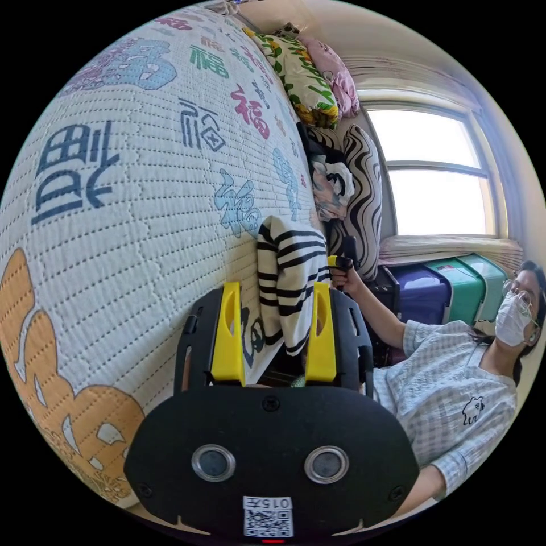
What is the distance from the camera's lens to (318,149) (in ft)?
2.04

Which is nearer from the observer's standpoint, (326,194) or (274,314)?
(274,314)

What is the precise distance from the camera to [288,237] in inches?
7.35

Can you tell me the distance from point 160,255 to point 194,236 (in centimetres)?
3.7

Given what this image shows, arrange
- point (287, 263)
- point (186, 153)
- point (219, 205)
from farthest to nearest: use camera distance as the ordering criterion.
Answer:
point (287, 263), point (219, 205), point (186, 153)

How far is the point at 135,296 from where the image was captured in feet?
0.26

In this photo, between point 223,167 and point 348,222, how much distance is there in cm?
73.2

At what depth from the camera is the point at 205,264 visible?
135 mm

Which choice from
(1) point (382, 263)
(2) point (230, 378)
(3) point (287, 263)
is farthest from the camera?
(1) point (382, 263)

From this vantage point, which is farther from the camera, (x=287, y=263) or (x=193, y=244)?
(x=287, y=263)

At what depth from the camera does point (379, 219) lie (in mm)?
759

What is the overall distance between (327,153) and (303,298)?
2.929 feet

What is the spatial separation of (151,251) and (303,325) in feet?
0.63

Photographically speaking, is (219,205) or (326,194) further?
(326,194)

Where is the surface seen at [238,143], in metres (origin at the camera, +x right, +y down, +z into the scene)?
(-0.050, -0.188, 0.170)

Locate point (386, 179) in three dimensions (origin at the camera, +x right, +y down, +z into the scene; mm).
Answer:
(943, -841, 996)

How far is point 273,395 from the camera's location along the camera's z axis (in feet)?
0.16

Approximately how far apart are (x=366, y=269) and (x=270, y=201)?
0.70 m

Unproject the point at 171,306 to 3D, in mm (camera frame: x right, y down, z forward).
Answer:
(-77, 20, 104)

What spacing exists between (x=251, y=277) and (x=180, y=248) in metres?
0.10

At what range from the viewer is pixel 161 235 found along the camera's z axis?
0.10m

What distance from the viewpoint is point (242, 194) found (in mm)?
183

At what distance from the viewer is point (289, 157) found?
0.36 m
